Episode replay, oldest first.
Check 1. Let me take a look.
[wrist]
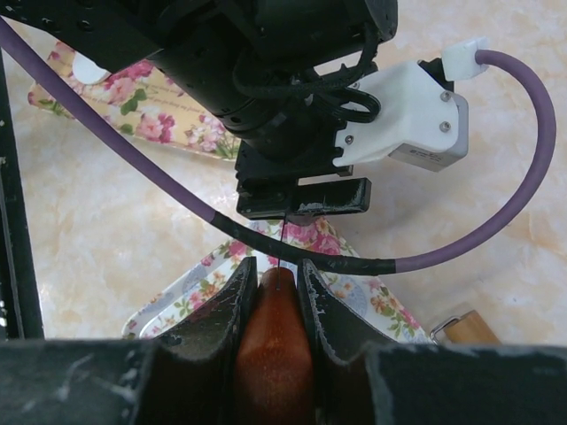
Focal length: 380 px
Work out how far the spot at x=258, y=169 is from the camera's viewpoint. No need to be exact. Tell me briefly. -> Maybe 268 mm.
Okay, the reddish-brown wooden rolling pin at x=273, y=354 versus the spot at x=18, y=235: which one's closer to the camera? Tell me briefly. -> Going with the reddish-brown wooden rolling pin at x=273, y=354.
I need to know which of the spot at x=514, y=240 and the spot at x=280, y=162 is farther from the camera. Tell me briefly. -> The spot at x=514, y=240, by depth.
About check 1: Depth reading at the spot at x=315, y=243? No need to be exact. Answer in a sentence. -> That's 350 mm.
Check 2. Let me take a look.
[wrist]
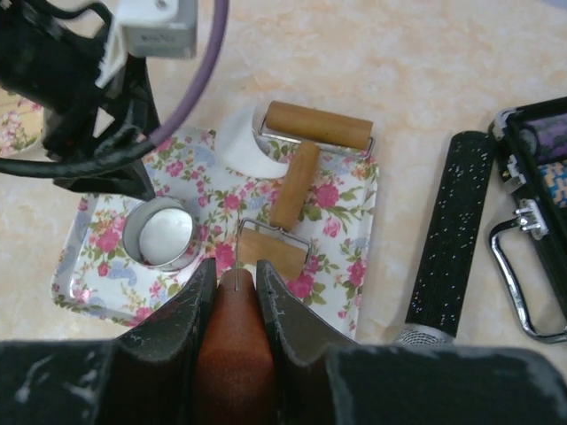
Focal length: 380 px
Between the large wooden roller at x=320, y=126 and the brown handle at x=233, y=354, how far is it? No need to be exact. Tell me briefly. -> roughly 332 mm
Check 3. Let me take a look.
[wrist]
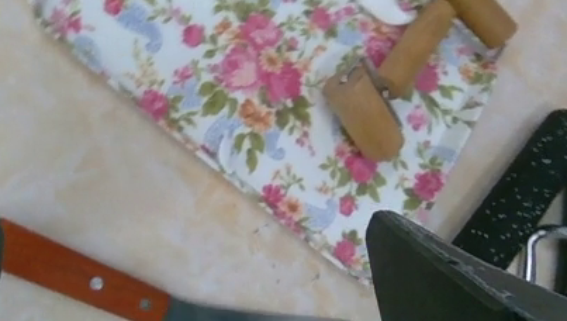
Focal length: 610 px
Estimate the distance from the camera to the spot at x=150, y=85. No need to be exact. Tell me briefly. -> 371 mm, roughly.
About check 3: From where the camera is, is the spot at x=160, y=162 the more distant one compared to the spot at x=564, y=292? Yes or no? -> no
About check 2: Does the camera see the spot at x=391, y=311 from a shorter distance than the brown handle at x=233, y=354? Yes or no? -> no
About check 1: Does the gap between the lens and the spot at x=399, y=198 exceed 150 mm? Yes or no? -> yes
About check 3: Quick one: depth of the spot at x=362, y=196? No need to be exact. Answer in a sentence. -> The depth is 432 mm.
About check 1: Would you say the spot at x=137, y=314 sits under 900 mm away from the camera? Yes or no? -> yes
